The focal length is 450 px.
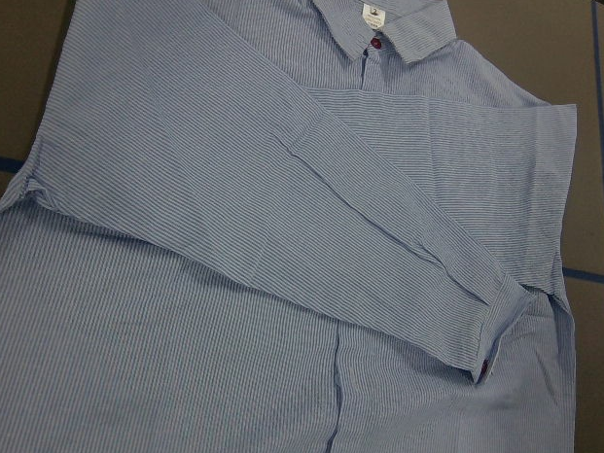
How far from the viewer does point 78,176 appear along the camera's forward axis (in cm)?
32.4

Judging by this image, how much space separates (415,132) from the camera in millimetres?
454

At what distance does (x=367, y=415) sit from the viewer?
0.371 meters

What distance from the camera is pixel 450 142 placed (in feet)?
1.551

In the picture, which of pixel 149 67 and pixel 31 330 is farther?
pixel 149 67

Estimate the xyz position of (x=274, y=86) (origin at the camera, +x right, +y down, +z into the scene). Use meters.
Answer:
(-0.024, -0.124, 0.402)

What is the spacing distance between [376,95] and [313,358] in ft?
0.839

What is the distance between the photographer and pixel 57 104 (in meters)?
0.328

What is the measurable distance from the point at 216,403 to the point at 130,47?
0.932 feet

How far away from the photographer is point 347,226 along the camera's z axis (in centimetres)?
40.4

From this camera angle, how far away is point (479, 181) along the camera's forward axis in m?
0.475

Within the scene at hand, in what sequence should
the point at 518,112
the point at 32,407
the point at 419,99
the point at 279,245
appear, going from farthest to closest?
the point at 518,112 → the point at 419,99 → the point at 279,245 → the point at 32,407

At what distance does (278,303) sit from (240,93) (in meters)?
0.181

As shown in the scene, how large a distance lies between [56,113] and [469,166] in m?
0.383

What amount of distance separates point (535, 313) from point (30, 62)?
0.510 meters

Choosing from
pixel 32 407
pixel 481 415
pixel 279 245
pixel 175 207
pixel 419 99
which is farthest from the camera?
pixel 419 99

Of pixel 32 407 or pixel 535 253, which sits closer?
pixel 32 407

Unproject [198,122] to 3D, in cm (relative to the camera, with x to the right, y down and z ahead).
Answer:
(-8.4, -8.4, 37.0)

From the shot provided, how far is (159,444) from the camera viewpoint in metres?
0.311

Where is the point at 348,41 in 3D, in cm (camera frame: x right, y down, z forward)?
(4.5, -17.9, 43.8)

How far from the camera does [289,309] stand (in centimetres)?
36.9

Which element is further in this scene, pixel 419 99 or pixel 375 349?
pixel 419 99

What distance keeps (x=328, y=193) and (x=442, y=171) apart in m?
0.135
